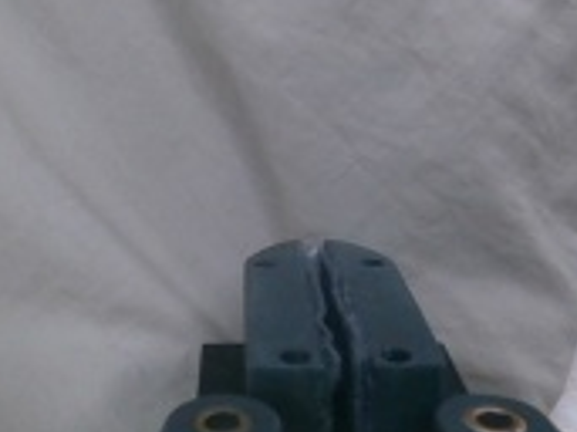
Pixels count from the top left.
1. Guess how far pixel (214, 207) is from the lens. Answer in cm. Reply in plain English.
Close to 13.1 centimeters.
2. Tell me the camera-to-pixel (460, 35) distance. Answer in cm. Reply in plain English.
The depth is 14.3 centimeters.
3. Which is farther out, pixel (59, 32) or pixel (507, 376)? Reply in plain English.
Pixel (59, 32), by depth.
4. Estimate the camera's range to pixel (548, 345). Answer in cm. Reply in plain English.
The camera is 10.0 centimeters from pixel (548, 345).
